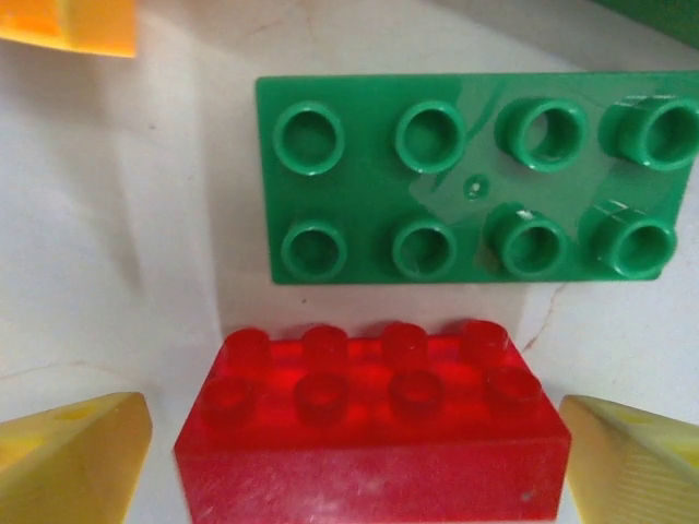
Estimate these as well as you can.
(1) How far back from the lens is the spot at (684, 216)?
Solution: That's 8.4 cm.
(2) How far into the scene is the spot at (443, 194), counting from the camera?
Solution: Around 6.2 cm.
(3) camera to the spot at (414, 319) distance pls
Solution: Depth: 9.3 cm.
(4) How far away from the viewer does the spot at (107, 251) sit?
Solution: Close to 8.7 cm.
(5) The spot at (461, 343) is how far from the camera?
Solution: It's 8.7 cm away.
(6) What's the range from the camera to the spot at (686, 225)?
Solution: Roughly 8.5 cm from the viewpoint.
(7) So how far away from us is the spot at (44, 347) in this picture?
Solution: Looks like 9.6 cm.
